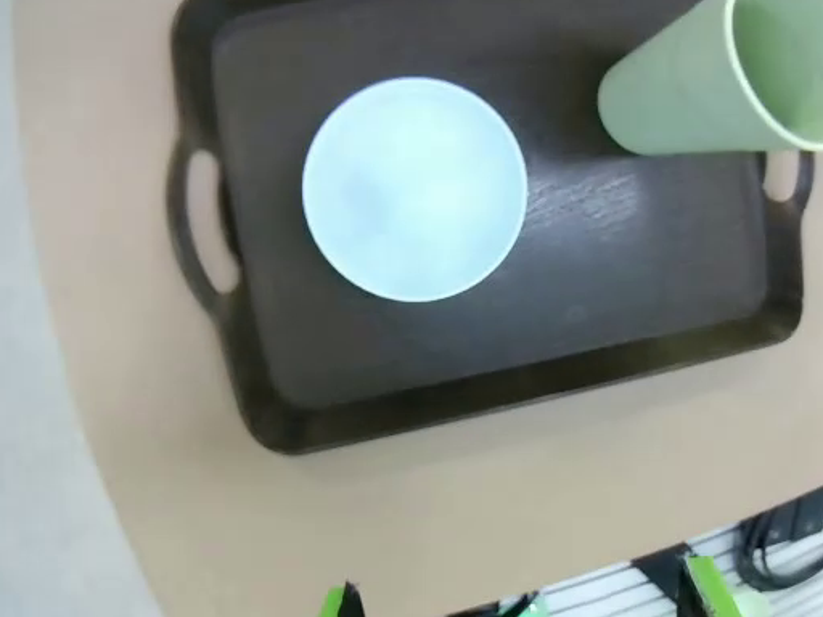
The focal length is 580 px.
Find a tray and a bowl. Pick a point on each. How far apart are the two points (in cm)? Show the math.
Tray: at (648, 265), depth ≈ 40.5 cm
Bowl: at (415, 182), depth ≈ 32.4 cm
Offset in the image plane ≈ 16.4 cm
Depth offset = 40.5 - 32.4 = 8.1 cm
Distance = √(offset in the image plane² + depth offset²) = √(16.4² + 8.1²) = 18.3 cm
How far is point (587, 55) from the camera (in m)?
0.350
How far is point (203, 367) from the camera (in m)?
0.324
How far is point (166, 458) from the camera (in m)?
0.333
